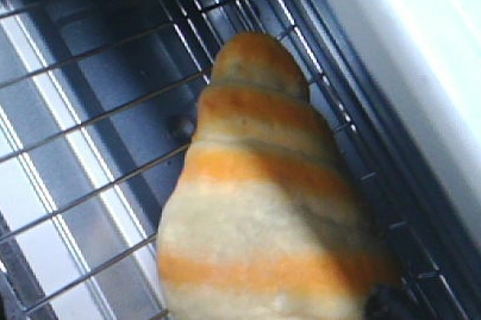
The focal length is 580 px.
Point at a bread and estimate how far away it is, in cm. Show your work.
Position in the image: (272, 257)
Opposite edges: (162, 284), (368, 225)
Apparent size = sqrt((368 - 162)^2 + (284 - 225)^2) = 214 px
Physical size ≈ 6.7 cm
Depth = focal length * physical size / apparent size = 580 * 6.7 / 214 = 18.2 cm
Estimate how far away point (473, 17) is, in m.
0.10
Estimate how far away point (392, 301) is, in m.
0.10
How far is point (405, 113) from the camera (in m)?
0.11
